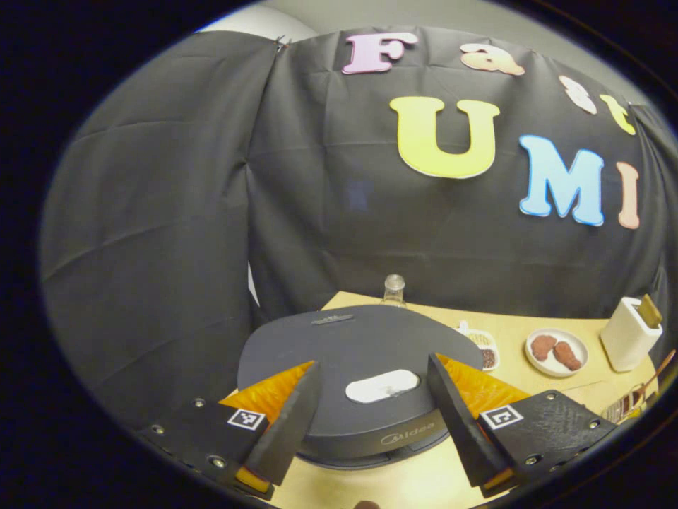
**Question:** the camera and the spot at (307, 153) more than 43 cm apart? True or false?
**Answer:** true

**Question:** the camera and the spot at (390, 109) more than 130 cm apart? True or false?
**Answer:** false

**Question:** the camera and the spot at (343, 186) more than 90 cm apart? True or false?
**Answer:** false

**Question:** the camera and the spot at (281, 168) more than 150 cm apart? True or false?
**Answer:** false

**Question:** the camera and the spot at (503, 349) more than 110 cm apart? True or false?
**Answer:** false

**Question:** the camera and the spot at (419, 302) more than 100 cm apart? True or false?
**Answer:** false

